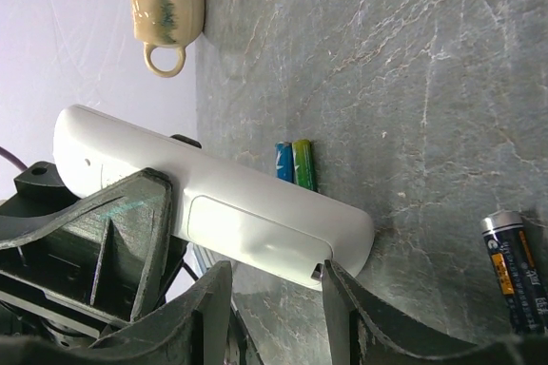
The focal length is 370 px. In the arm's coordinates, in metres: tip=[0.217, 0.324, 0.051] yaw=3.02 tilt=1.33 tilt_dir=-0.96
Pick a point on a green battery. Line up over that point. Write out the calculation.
Green battery: at (304, 176)
Spot straight below the gripper: (296, 267)
Error right in the image ≈ -0.050 m (measured parallel to the ground, though from here the point appears right of the landing spot)
Error up in the image ≈ 0.040 m
Image right, in the arm's axes = (cos(yaw), sin(yaw)) = (cos(3.02), sin(3.02)) = (-0.993, 0.121)
Image up, in the arm's axes = (-sin(yaw), cos(yaw)) = (-0.121, -0.993)
Move = error right * image right + error up * image up = -0.050 * (-0.993, 0.121) + 0.040 * (-0.121, -0.993) = (0.045, -0.046) m
Goal = tip + move = (0.217, 0.324) + (0.045, -0.046) = (0.262, 0.278) m
Distance to move = sqrt(0.045^2 + (-0.046)^2) = 0.064 m
Lined up before the move (within 0.02 m)? 0.064 >= 0.02, so no
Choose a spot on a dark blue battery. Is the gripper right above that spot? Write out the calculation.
Dark blue battery: at (283, 147)
Spot straight below the gripper: (296, 267)
Error right in the image ≈ -0.080 m
Error up in the image ≈ 0.060 m
Image right, in the arm's axes = (cos(yaw), sin(yaw)) = (cos(3.02), sin(3.02)) = (-0.993, 0.121)
Image up, in the arm's axes = (-sin(yaw), cos(yaw)) = (-0.121, -0.993)
Move = error right * image right + error up * image up = -0.080 * (-0.993, 0.121) + 0.060 * (-0.121, -0.993) = (0.072, -0.069) m
Goal = tip + move = (0.217, 0.324) + (0.072, -0.069) = (0.289, 0.255) m
Distance to move = sqrt(0.072^2 + (-0.069)^2) = 0.100 m
Lined up (within 0.02 m)? 0.100 >= 0.02, so no
